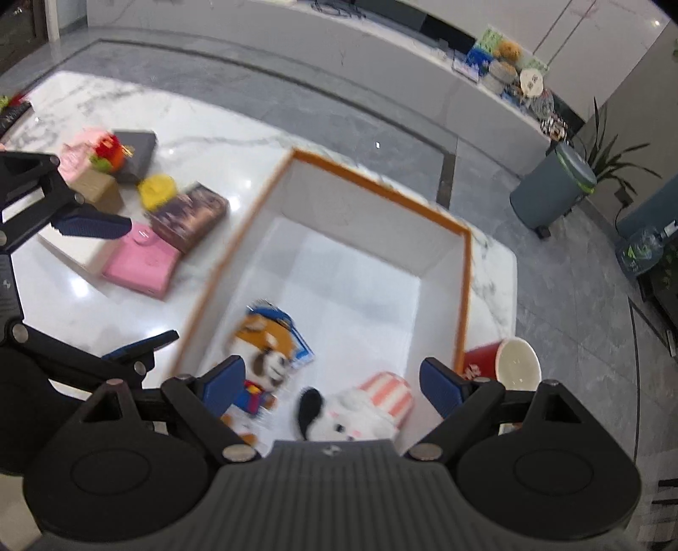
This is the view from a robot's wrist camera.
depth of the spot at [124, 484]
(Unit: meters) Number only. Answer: 0.039
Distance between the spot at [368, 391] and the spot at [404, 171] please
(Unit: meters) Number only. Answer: 1.039
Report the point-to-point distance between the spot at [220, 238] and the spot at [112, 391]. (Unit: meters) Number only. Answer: 0.315
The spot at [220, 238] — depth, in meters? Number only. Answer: 0.365
